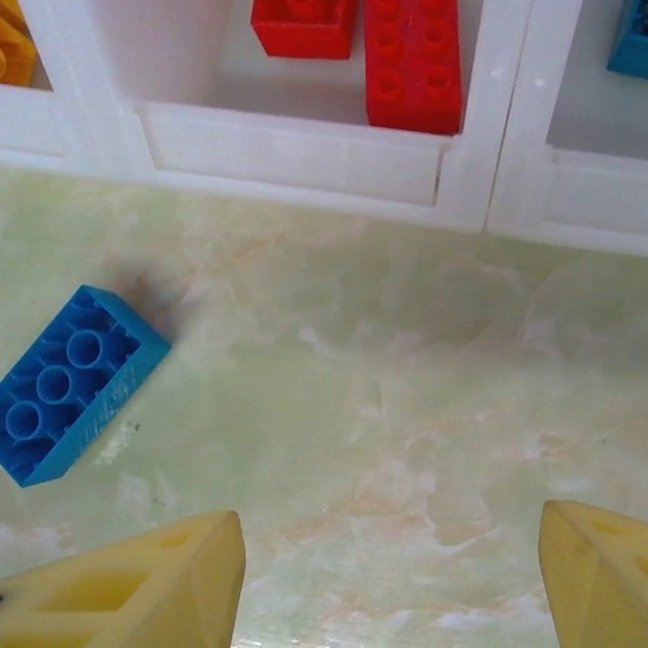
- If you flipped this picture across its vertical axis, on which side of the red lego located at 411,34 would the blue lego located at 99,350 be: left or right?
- Right
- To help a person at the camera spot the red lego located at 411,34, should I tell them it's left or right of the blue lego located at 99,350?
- Right
